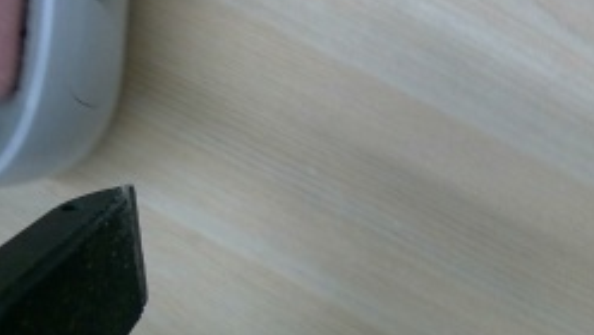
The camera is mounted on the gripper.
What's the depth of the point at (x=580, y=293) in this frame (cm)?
Around 17.8 cm.
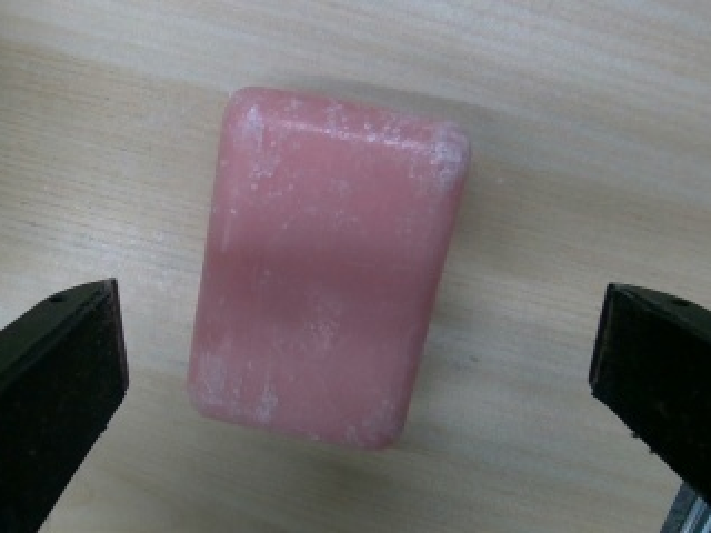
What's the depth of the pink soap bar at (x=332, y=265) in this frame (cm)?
Around 10.1 cm.
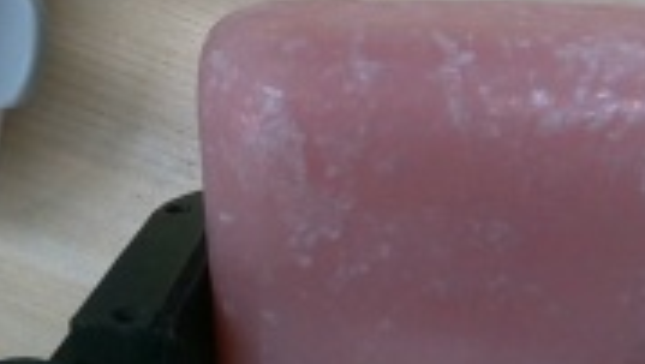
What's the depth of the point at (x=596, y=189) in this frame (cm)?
Around 6.8 cm.
